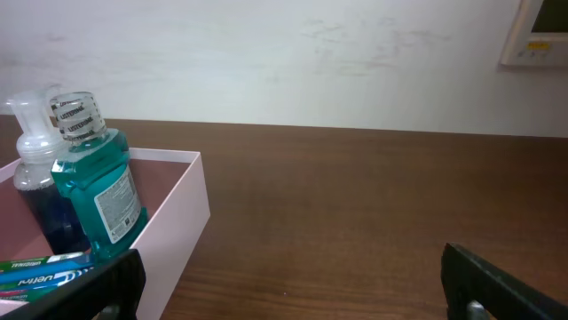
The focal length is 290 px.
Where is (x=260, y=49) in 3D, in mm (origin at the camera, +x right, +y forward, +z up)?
(-41, 561, 214)

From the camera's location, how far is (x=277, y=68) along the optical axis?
57.6cm

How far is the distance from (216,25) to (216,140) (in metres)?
0.220

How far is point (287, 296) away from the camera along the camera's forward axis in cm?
27.3

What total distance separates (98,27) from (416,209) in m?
0.661

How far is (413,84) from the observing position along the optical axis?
1.824 feet

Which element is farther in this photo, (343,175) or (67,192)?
(343,175)

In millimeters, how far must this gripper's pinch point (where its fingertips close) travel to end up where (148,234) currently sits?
166

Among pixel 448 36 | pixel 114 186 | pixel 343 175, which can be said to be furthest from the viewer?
pixel 448 36

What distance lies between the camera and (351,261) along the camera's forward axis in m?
0.309

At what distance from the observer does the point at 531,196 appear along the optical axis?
1.343 ft

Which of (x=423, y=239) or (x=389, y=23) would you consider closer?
(x=423, y=239)

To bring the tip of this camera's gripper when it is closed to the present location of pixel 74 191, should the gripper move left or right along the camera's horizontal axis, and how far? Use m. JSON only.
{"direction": "left", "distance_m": 0.169}

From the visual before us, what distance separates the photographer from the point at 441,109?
0.575 m

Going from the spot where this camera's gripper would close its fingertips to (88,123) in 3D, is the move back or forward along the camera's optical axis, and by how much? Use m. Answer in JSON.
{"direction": "forward", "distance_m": 0.136}

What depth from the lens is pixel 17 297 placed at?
22.8cm

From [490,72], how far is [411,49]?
0.505 feet

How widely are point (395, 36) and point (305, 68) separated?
0.172m

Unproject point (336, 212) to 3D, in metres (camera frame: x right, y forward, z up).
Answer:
(0.073, 0.379, -0.070)

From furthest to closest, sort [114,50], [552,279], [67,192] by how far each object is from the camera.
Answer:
[114,50], [552,279], [67,192]

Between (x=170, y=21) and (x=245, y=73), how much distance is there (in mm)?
169

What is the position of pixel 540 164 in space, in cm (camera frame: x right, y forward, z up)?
(44.2, 48.6, -1.0)

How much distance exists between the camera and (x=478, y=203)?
0.397 m

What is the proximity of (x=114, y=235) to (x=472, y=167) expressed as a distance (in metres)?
0.524

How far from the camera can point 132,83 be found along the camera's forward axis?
2.022ft

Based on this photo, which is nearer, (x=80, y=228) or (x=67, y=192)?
(x=67, y=192)

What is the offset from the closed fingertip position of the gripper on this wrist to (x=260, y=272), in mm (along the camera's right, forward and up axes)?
(-21, 202, -82)
